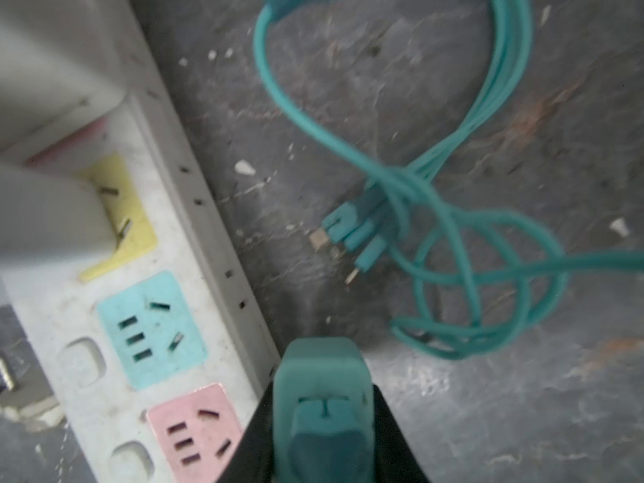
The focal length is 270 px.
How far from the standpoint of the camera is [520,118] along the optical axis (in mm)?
107

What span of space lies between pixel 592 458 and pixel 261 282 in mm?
168

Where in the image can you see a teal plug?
(322,409)

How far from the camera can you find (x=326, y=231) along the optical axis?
0.391 feet

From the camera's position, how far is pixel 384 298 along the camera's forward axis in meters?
0.120

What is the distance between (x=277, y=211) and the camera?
0.120 m

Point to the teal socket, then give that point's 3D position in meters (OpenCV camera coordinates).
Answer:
(151, 330), at (-0.060, 0.029, 0.097)

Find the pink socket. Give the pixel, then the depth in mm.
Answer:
[193,431], 98 mm

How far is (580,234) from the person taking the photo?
109mm

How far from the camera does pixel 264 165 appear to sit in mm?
119

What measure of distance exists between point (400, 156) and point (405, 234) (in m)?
0.031

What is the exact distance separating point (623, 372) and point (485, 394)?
58 millimetres

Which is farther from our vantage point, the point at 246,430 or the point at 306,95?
the point at 306,95

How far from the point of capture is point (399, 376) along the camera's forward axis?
0.406ft

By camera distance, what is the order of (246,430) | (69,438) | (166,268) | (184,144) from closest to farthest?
1. (246,430)
2. (166,268)
3. (184,144)
4. (69,438)

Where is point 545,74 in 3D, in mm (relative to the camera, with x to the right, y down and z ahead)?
(88, -61, 104)

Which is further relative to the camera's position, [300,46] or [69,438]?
[69,438]

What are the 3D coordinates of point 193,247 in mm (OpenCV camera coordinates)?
(-45, 2, 96)

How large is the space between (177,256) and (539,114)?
147 millimetres

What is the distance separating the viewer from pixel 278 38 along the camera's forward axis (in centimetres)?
11.2
